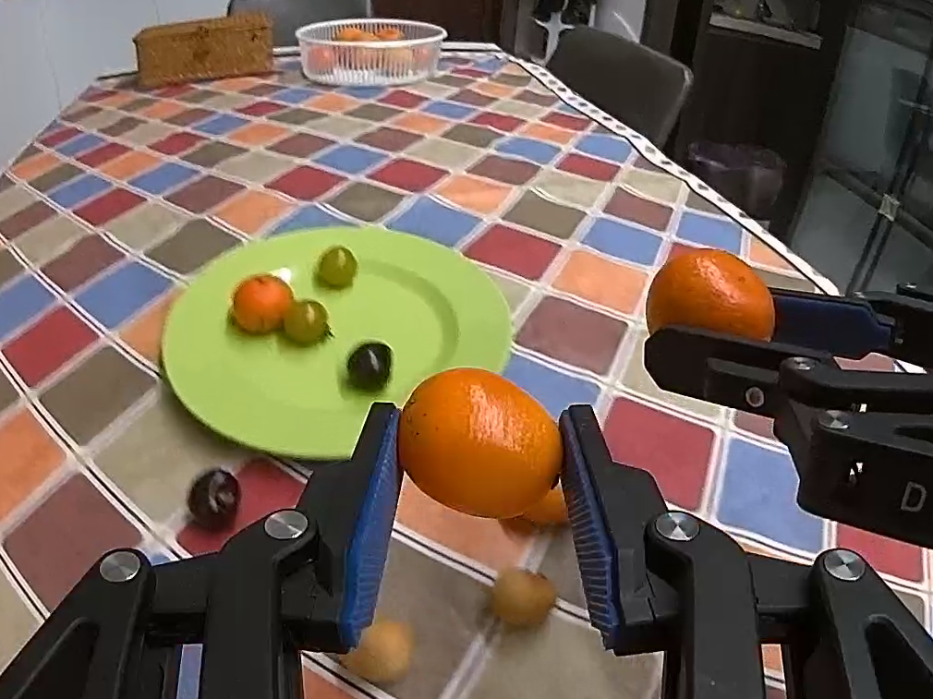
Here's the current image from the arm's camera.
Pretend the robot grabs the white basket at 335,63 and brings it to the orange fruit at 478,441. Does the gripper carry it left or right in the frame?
Right
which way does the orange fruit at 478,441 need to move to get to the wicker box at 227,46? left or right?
Left
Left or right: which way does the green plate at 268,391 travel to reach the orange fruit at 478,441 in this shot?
Right
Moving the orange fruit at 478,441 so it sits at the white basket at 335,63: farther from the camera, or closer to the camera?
Farther
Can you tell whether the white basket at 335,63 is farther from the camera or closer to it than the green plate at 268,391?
Farther
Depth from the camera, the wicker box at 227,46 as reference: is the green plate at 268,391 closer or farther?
Closer
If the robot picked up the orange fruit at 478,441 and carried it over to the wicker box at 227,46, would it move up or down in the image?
Up
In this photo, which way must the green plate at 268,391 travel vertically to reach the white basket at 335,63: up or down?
Up
